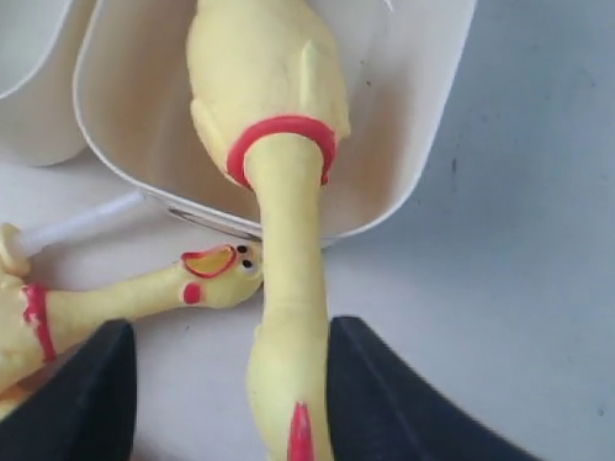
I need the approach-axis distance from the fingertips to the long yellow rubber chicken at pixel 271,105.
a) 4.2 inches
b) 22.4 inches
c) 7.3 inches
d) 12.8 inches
c
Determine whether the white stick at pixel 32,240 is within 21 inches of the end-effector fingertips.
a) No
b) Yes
b
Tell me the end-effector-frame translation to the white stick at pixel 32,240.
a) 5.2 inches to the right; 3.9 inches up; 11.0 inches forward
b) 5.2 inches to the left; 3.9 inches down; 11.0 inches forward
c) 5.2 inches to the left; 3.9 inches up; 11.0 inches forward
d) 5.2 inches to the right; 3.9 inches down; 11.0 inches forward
b
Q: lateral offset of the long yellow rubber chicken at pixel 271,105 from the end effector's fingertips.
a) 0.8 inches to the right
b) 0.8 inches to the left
a
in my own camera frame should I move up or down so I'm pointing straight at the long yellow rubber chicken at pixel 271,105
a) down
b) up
b
